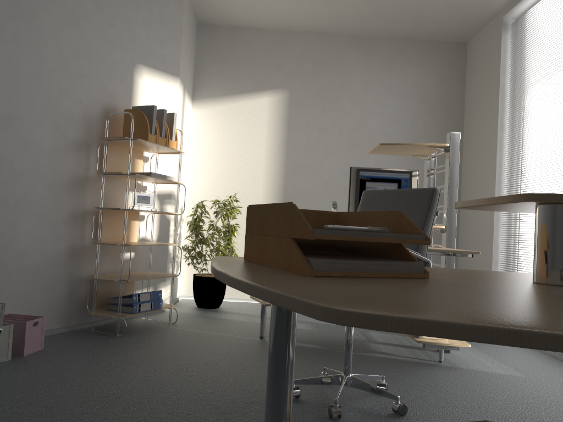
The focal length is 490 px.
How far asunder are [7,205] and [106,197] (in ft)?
2.67

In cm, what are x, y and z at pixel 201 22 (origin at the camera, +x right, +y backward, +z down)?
(-87, -529, -205)

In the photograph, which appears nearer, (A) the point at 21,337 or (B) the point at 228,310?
(A) the point at 21,337

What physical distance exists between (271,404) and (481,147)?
474cm

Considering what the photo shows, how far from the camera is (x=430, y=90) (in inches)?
212

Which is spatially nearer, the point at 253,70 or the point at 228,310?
the point at 228,310

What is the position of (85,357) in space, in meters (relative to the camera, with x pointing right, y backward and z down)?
(-1.12, -2.79, 0.84)

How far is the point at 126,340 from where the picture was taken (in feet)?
10.6

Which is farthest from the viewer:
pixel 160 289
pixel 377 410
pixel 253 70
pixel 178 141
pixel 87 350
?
pixel 253 70

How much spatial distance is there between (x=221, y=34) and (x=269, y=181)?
1691 mm

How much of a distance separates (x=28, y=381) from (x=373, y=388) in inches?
64.9

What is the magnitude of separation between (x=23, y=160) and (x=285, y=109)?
2.91 metres

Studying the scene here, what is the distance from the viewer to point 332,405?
2098 millimetres

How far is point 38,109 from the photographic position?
3.16 m

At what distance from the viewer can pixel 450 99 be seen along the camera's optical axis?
5.40 meters

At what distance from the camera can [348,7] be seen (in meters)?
4.75

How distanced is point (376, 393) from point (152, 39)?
11.0ft

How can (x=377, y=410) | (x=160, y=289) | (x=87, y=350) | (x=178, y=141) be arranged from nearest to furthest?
(x=377, y=410) < (x=87, y=350) < (x=160, y=289) < (x=178, y=141)

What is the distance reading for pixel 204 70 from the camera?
5.31 metres

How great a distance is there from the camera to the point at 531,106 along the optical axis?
4168mm

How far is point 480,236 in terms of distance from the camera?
483 centimetres

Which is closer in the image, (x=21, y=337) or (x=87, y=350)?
(x=21, y=337)

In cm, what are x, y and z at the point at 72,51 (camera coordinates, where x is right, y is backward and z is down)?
(-145, -339, -111)
